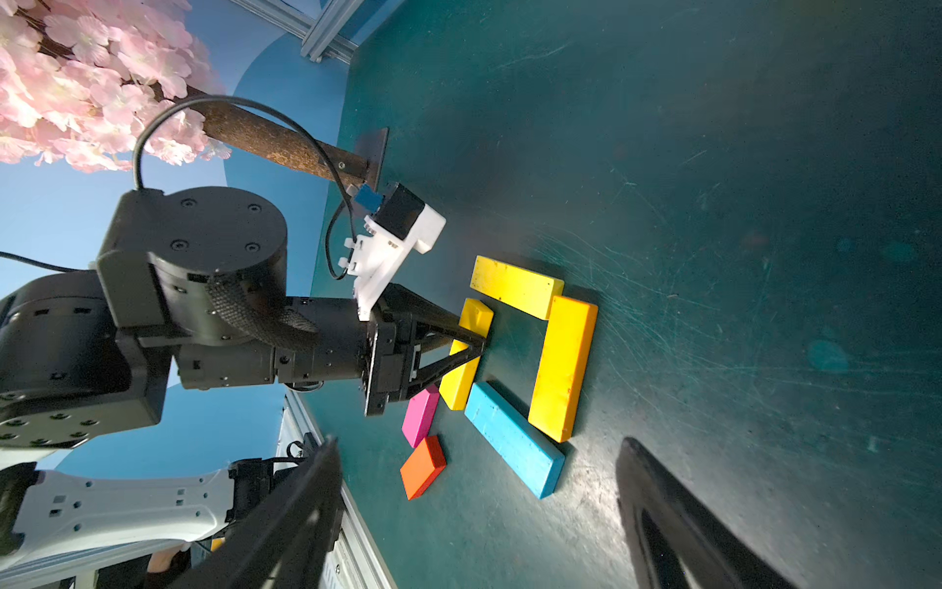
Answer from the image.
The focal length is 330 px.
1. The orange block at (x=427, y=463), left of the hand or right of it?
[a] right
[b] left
b
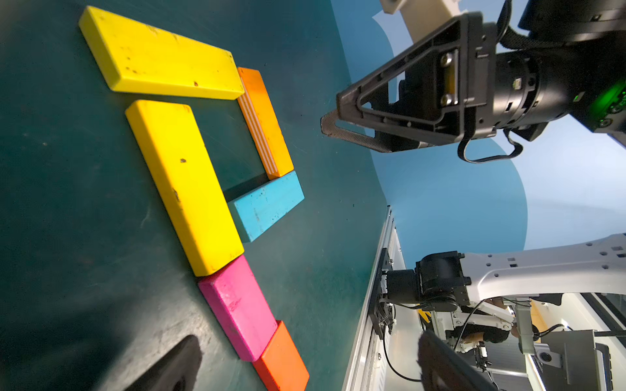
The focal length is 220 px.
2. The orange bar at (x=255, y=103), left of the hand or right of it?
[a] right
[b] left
b
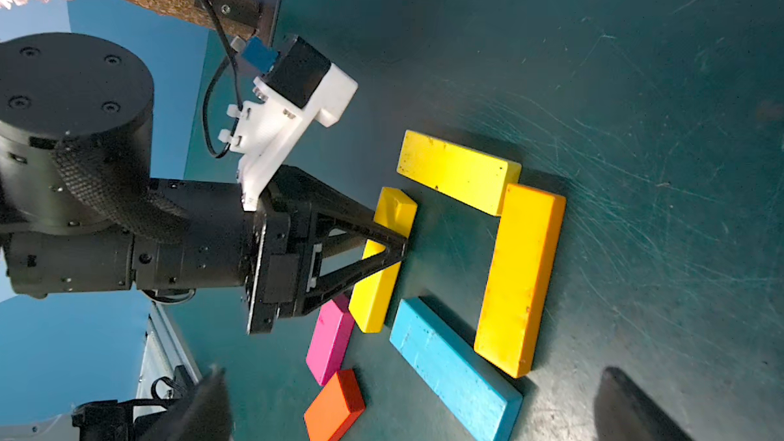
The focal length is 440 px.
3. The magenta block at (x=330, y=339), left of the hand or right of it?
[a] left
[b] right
a
